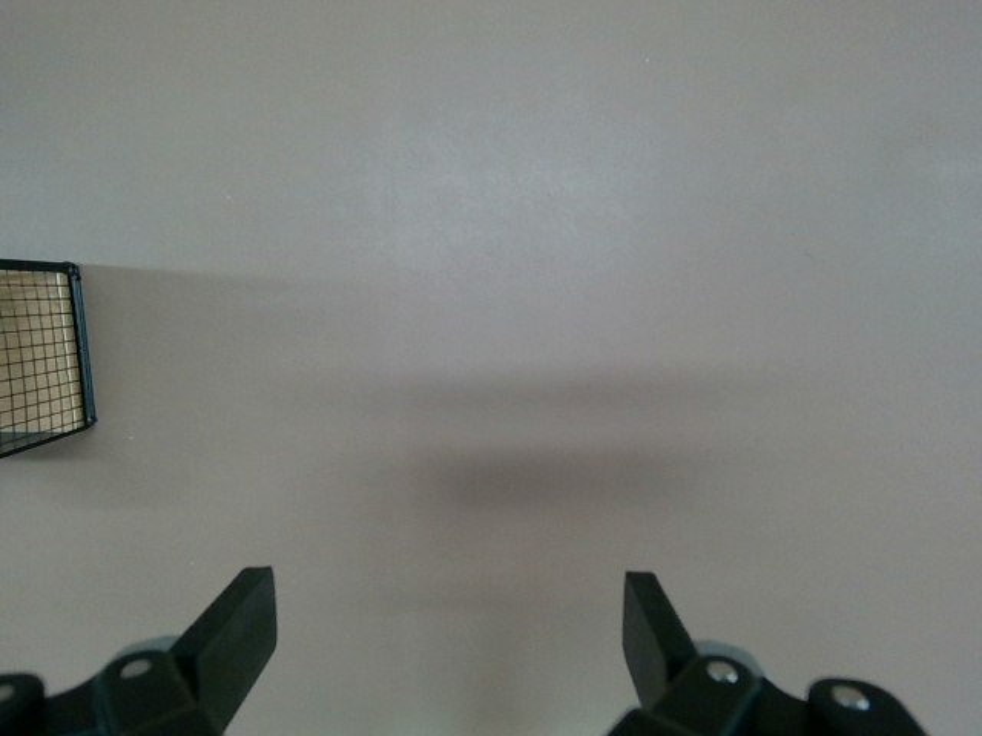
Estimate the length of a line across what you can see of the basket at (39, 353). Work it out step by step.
True size ≈ 16.3 cm
Opposite edges: (48, 262), (48, 440)
Apparent size = 440 - 262 = 178 px
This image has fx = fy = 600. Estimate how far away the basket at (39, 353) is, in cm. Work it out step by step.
Depth = focal length * true size / apparent size = 600 * 16.3 / 178 = 54.9 cm
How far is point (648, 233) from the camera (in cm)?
53.0
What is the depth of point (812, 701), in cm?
9.9
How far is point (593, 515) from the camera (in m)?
0.571
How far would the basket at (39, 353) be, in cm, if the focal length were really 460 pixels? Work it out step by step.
Depth = focal length * true size / apparent size = 460 * 16.3 / 178 = 42.1 cm
